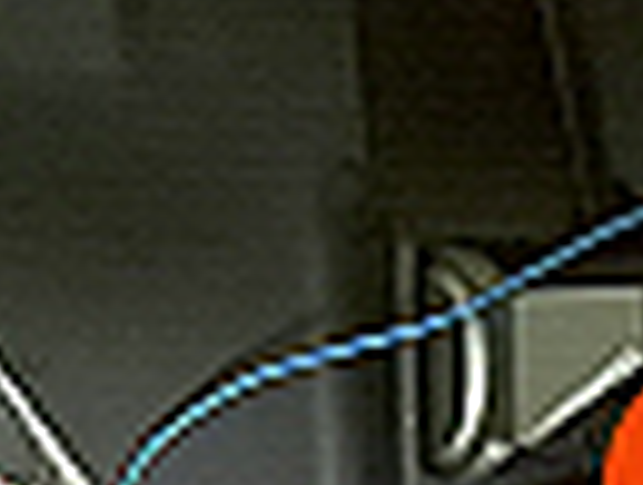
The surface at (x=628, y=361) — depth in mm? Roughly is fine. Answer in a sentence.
Along the camera's viewing axis, the surface at (x=628, y=361) is 371 millimetres out.

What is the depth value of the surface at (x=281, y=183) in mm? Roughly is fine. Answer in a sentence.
The camera is separated from the surface at (x=281, y=183) by 506 millimetres.

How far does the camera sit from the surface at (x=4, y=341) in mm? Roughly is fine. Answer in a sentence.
The z-distance from the camera to the surface at (x=4, y=341) is 447 millimetres.

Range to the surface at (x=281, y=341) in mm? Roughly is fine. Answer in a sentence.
The camera is separated from the surface at (x=281, y=341) by 487 millimetres.

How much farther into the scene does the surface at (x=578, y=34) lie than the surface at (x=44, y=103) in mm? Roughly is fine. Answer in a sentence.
From the camera, the surface at (x=578, y=34) is more distant than the surface at (x=44, y=103) by 155 millimetres.

